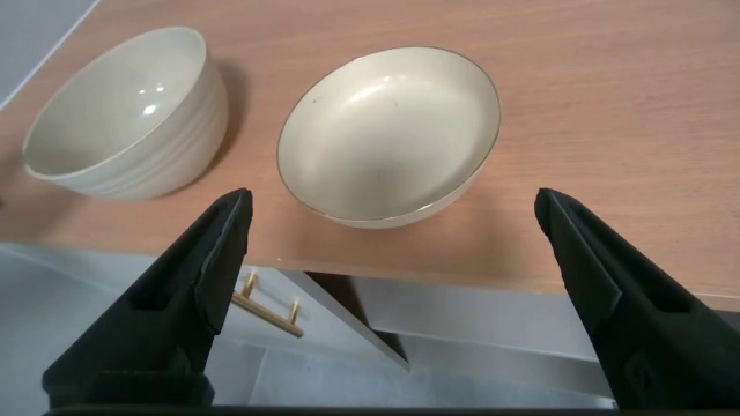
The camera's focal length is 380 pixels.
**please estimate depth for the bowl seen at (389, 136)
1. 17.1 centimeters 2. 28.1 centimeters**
2

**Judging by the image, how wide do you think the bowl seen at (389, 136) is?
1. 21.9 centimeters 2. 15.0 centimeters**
2

